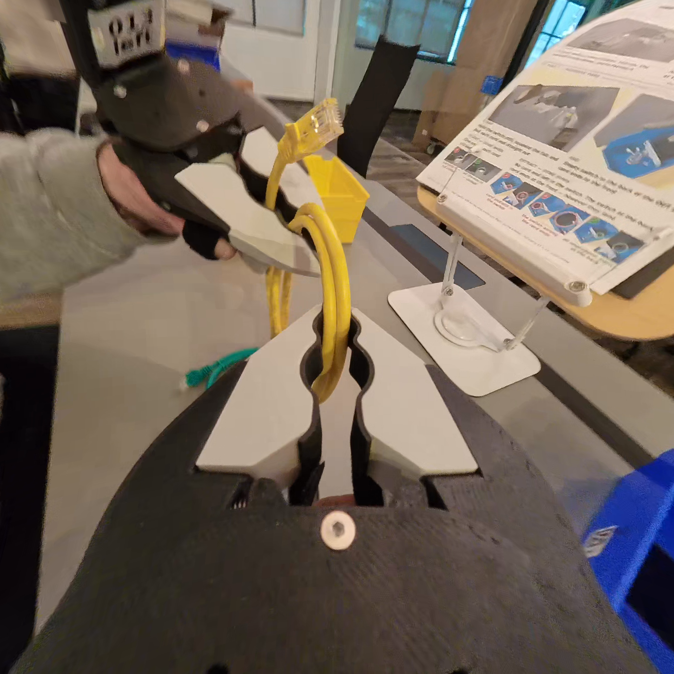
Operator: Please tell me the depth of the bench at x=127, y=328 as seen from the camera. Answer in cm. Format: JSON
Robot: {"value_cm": 37.5}
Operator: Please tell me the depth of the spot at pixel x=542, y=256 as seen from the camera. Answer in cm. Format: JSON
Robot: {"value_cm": 29.7}
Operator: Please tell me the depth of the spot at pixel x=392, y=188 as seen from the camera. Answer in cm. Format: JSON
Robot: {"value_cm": 274.9}
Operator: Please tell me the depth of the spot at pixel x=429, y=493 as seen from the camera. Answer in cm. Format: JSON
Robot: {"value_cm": 6.0}
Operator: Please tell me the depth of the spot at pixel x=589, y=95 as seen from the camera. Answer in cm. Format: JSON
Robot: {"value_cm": 32.3}
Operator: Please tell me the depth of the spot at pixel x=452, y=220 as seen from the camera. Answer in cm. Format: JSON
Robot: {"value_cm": 37.0}
